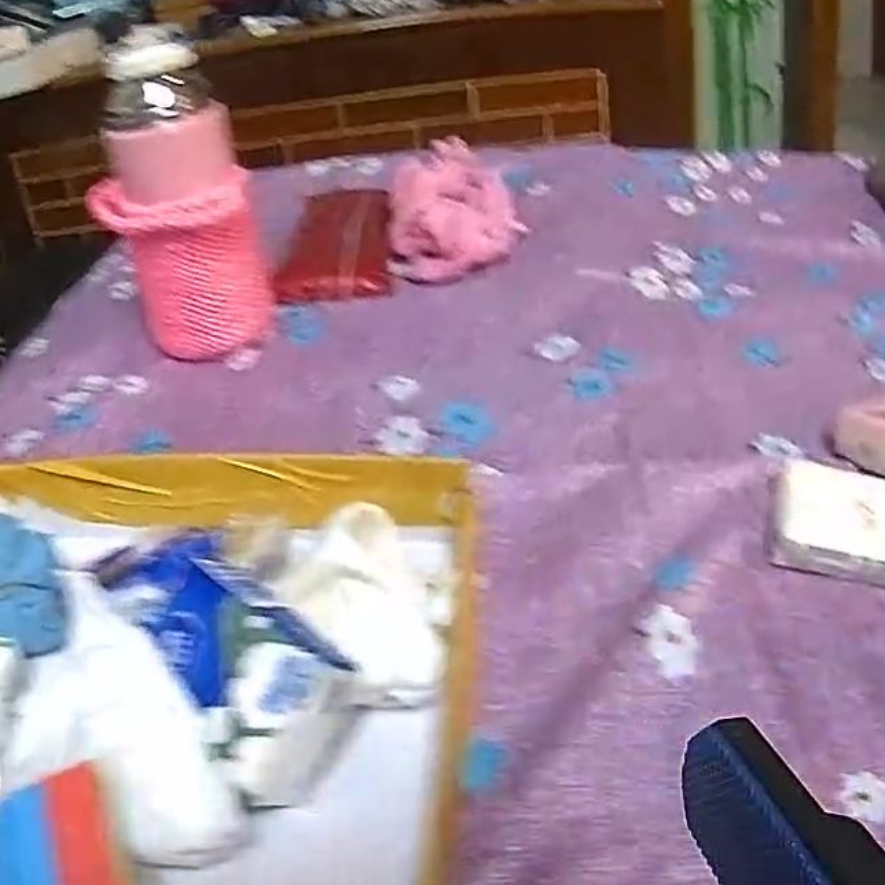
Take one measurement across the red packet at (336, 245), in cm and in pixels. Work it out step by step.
Real size ≈ 6.7 cm
Edges: (287, 248), (387, 243)
Size in the image = √((387 - 287)² + (248 - 243)²) = 100 px
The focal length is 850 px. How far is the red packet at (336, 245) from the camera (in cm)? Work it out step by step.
Distance from the camera = focal length · real size / size in the image = 850 · 6.7 / 100 = 57.0 cm
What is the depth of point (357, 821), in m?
0.240
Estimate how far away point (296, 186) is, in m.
0.689
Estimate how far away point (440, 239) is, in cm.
52.4
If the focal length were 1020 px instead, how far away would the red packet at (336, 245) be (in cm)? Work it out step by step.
Distance from the camera = focal length · real size / size in the image = 1020 · 6.7 / 100 = 68.3 cm
